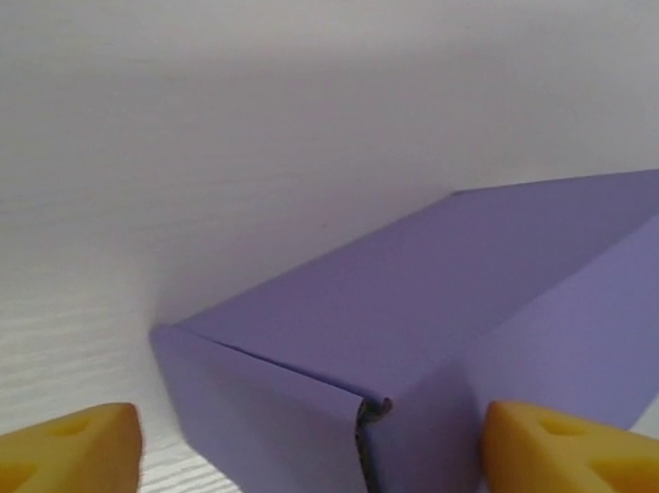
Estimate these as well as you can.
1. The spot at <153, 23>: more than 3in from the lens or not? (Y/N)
Y.
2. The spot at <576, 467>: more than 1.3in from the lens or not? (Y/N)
Y.
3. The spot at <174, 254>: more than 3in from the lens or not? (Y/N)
Y.
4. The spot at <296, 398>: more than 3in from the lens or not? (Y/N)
Y.
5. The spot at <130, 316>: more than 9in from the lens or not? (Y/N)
N.
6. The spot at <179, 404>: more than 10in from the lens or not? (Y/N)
N.
